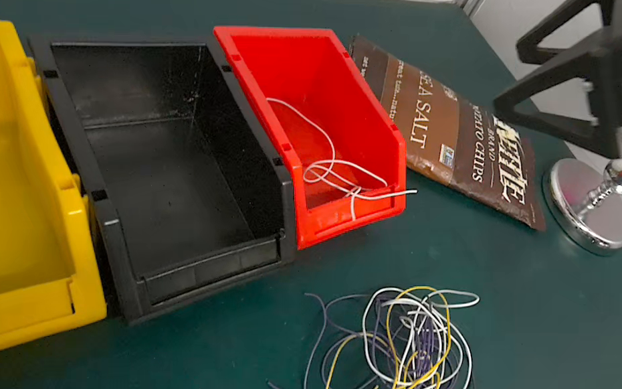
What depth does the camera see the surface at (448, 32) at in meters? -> 0.726 m.
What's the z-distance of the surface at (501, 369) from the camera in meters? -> 0.388 m.
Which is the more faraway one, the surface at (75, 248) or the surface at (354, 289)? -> The surface at (354, 289).
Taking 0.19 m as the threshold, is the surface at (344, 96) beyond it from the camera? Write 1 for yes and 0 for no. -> 1
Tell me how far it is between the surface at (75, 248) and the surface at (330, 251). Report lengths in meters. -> 0.192 m.
